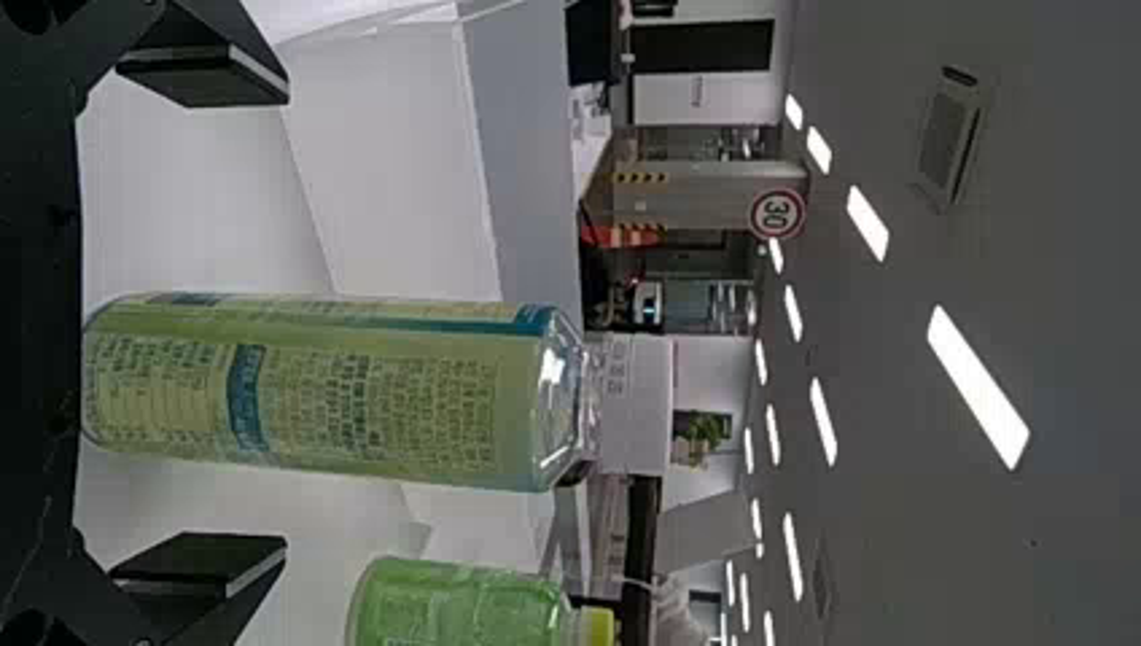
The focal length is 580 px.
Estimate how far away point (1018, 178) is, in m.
3.028
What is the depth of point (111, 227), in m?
0.187
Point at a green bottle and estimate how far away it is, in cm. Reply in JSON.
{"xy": [426, 604], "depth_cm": 33.0}
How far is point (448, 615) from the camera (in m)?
0.326
